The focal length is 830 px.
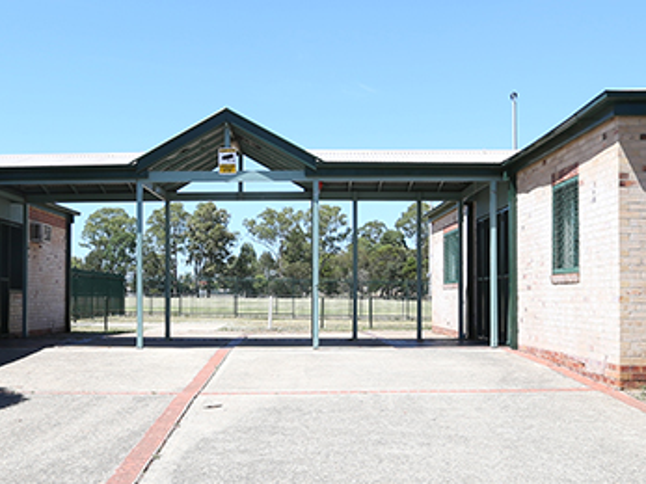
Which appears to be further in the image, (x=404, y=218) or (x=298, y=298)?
(x=404, y=218)

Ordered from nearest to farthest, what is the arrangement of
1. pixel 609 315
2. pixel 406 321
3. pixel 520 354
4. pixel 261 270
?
pixel 609 315 → pixel 520 354 → pixel 406 321 → pixel 261 270

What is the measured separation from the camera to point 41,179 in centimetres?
1410

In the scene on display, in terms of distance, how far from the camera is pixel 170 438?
7.05 metres

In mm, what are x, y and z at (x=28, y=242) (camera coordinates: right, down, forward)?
(-6026, 18, 17491)

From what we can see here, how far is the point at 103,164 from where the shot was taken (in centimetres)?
1375

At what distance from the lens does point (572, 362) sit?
10740mm

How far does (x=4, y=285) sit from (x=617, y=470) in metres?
13.9

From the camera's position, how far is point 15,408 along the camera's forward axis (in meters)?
8.50

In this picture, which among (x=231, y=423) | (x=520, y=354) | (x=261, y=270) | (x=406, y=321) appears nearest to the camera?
(x=231, y=423)

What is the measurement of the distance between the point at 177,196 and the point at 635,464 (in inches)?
454

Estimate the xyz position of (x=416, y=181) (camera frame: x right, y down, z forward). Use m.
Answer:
(1.63, -1.05, 14.33)

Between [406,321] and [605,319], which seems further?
[406,321]

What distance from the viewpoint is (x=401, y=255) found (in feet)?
231

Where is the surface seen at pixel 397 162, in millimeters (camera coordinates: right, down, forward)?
(1225, -1291, 13448)

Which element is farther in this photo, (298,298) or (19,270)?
(298,298)

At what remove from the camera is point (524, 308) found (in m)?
13.1

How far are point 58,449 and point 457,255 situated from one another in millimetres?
12008

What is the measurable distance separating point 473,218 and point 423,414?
28.0 ft

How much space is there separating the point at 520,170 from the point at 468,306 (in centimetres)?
393

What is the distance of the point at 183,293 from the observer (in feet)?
112

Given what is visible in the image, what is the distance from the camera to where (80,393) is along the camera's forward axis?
9404 mm

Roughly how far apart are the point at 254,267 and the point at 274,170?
2376 inches
